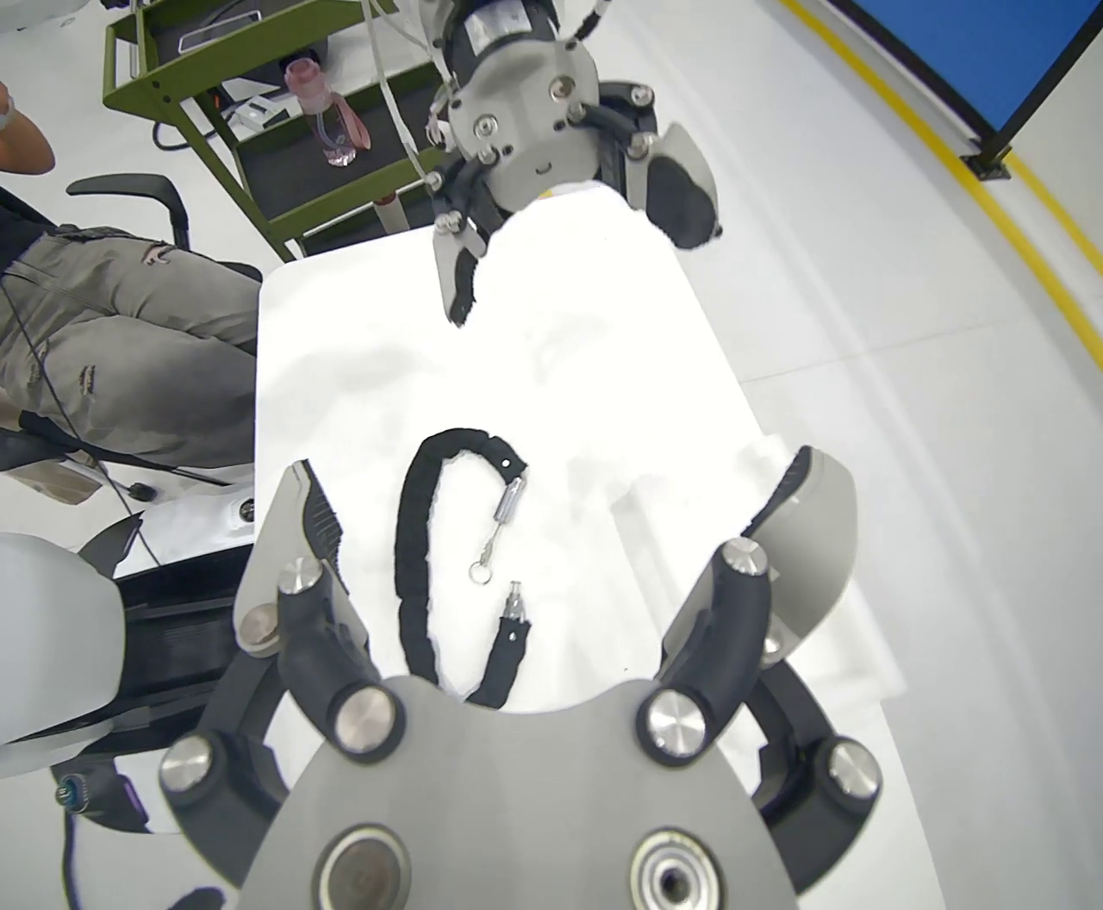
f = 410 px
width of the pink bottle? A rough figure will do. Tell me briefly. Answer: 93 mm
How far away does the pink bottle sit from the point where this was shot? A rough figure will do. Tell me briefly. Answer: Roughly 873 mm.
